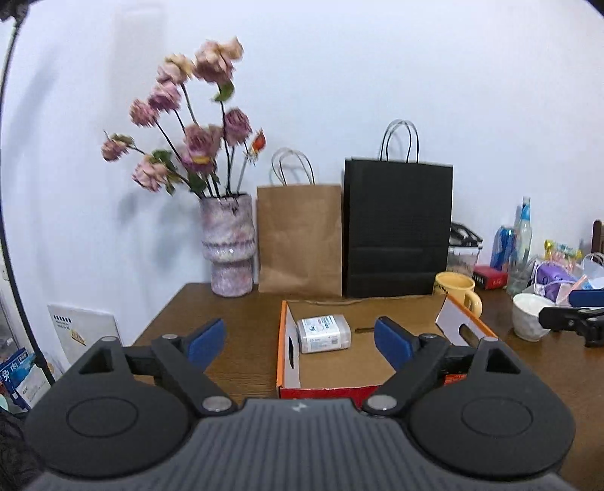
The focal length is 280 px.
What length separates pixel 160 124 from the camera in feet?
2.118

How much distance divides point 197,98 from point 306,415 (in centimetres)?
78.5

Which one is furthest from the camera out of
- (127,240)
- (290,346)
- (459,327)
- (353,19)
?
(127,240)

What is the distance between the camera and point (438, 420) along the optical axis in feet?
0.161

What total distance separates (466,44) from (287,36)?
0.534 meters

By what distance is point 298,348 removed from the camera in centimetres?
46.8

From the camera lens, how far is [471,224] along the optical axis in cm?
72.8

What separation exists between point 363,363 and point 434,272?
337 millimetres

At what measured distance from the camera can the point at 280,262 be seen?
69.8 centimetres

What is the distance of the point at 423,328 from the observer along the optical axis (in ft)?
1.708

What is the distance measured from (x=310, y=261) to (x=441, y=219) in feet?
1.096

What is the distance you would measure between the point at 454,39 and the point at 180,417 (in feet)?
3.163

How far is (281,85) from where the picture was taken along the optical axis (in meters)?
0.630

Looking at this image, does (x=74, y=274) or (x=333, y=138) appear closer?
(x=333, y=138)

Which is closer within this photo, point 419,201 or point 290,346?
point 290,346

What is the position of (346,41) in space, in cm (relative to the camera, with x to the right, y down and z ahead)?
(12.0, -55.7, 58.7)

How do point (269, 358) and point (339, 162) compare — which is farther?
point (339, 162)

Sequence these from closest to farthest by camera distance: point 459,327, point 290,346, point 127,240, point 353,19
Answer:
point 290,346 < point 459,327 < point 353,19 < point 127,240

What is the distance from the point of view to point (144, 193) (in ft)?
2.347

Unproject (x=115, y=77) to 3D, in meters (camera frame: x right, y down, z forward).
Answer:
(-0.578, -0.543, 0.603)

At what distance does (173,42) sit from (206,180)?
473mm

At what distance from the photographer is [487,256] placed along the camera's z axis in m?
0.757

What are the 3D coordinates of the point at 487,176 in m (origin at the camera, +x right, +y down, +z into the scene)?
(0.552, -0.223, 0.682)
